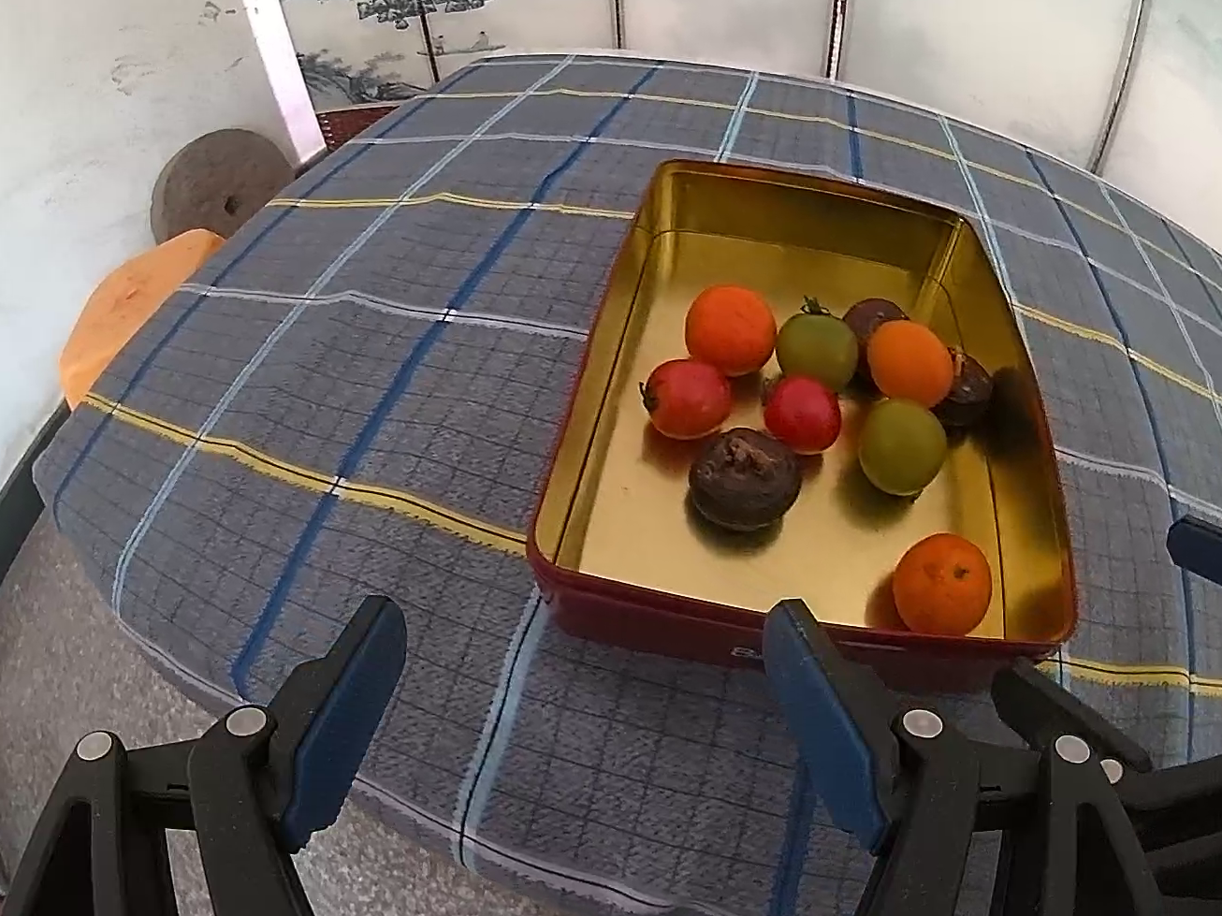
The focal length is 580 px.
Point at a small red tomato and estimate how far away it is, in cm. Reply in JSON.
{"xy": [685, 398], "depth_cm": 21.1}
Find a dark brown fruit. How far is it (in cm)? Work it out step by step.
Location: (743, 478)
Endpoints: (706, 519), (782, 443)
Span in pixels = √((782 - 706)² + (519 - 443)²) = 107 px
Actual span ≈ 3.8 cm
Depth = focal length × actual span / span in pixels = 580 × 3.8 / 107 = 20.6 cm
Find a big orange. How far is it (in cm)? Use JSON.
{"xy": [940, 584], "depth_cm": 15.7}
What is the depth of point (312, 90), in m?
1.33
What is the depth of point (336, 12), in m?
1.09
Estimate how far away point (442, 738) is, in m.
0.17
